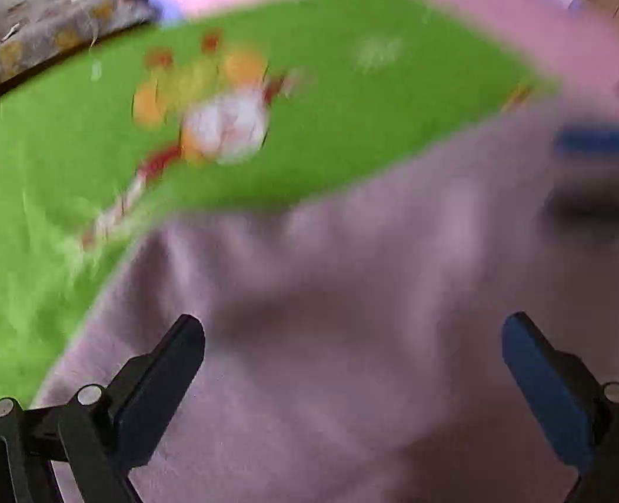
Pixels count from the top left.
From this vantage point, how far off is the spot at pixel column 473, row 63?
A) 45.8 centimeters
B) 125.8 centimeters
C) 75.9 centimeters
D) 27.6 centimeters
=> D
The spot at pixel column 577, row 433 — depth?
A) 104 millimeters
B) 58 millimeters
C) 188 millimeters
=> B
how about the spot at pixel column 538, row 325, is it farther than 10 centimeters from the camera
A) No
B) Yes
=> B
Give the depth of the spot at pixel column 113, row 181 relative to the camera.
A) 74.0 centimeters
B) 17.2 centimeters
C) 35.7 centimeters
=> B
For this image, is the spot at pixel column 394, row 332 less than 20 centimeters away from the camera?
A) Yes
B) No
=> A
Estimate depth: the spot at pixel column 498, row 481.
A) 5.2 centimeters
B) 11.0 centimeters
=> B
